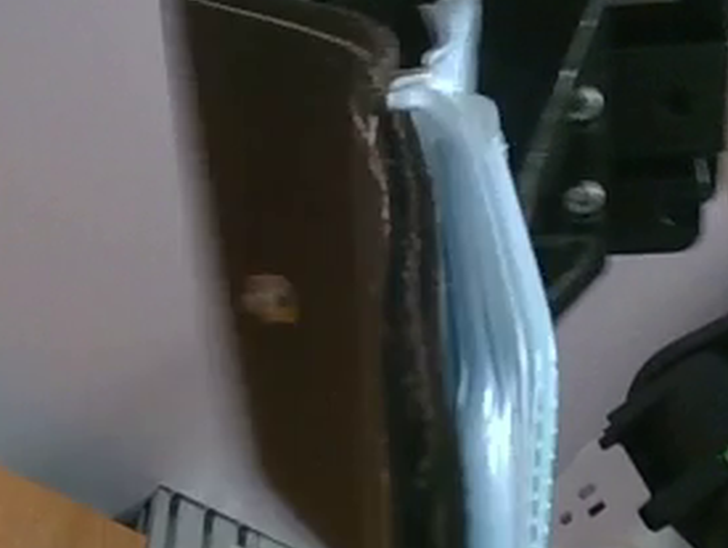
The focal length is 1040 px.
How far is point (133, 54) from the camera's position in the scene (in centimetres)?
64.3

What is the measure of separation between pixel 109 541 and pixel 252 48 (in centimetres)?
63.2

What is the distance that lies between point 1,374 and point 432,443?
0.711 meters

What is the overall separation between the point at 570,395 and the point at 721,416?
0.384 m

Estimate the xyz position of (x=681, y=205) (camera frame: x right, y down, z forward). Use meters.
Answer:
(0.069, -0.015, 0.218)

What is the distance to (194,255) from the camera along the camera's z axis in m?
0.709

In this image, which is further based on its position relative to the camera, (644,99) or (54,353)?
(54,353)

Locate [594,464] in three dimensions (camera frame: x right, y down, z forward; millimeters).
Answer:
(102, 84, 450)

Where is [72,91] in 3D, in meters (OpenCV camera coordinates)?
(-0.176, -0.112, 0.650)

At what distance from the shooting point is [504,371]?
0.236 ft

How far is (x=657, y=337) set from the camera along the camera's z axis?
0.775m

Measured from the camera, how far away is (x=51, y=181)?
26.57 inches

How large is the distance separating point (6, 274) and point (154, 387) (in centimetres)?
12.9

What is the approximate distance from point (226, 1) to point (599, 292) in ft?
2.062

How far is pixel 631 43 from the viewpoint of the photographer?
0.693 ft

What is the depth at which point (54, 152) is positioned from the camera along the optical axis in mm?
666

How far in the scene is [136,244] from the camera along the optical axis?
701 mm

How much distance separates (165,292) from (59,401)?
0.112m

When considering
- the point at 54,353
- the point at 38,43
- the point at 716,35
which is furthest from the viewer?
the point at 54,353

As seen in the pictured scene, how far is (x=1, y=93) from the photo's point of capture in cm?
64.6

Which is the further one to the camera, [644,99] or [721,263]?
[721,263]

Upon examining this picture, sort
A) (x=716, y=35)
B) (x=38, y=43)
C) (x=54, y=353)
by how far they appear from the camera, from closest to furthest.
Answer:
1. (x=716, y=35)
2. (x=38, y=43)
3. (x=54, y=353)

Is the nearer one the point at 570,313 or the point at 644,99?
the point at 644,99
